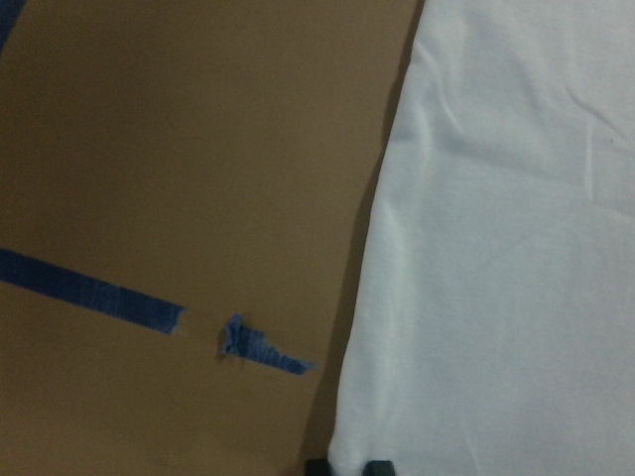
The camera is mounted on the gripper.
1. Where along the depth axis is the surface at 86,137, counting from the camera?
6.3 inches
2. The surface at 59,74 is how far from the surface at 373,83?
4.4 inches
3. What depth does the camera see the surface at 151,82 at?
6.5 inches
4. So is the surface at 373,83 further from the camera than 12 inches, would you say?
no
